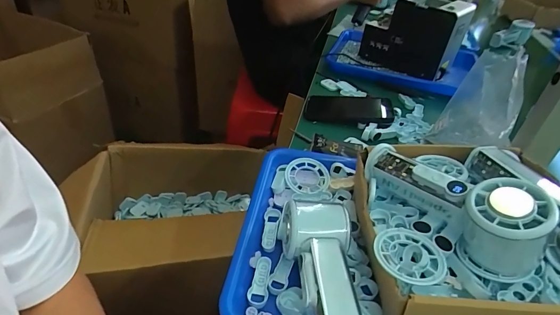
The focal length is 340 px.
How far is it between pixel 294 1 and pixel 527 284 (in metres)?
0.730

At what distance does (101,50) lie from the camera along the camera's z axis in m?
1.368

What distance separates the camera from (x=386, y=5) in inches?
42.07

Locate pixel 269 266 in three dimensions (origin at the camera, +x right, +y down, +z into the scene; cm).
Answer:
(-1.1, 11.1, 34.6)

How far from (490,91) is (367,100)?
203mm

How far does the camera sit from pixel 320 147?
1.557 ft

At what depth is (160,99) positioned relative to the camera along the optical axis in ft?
4.823

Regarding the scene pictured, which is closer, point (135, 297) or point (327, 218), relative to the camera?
point (327, 218)

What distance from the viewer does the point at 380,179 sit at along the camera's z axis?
1.143ft

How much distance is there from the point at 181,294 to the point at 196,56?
3.414ft

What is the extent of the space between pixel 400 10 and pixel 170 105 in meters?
1.090

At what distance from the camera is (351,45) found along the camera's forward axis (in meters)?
0.864

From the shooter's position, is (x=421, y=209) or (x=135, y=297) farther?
(x=135, y=297)

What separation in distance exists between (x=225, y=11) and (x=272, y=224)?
0.842 m

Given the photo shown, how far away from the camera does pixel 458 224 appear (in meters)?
0.296

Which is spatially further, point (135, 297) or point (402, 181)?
point (135, 297)

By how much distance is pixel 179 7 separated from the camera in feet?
4.007

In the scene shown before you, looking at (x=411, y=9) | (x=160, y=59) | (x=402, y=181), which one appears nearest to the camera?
(x=402, y=181)

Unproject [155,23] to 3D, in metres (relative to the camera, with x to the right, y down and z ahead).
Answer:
(-0.461, -0.497, 1.269)

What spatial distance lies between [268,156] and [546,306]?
12.13 inches

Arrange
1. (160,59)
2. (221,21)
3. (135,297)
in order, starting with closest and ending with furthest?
(135,297)
(221,21)
(160,59)

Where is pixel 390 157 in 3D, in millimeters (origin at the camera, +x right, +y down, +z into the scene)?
(112, 0, 345)

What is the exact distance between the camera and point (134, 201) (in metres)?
0.854
